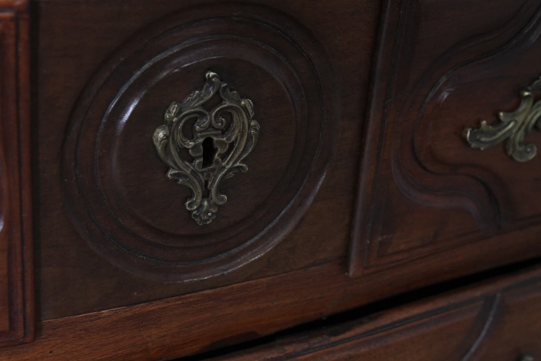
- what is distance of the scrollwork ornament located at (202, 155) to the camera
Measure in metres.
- 0.606 m
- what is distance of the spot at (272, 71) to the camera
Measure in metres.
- 0.608 m
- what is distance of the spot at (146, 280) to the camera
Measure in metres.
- 0.627 m
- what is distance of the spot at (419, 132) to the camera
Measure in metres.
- 0.683 m
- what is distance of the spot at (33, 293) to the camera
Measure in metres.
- 0.582 m
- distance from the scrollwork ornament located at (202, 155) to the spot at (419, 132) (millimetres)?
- 165 mm
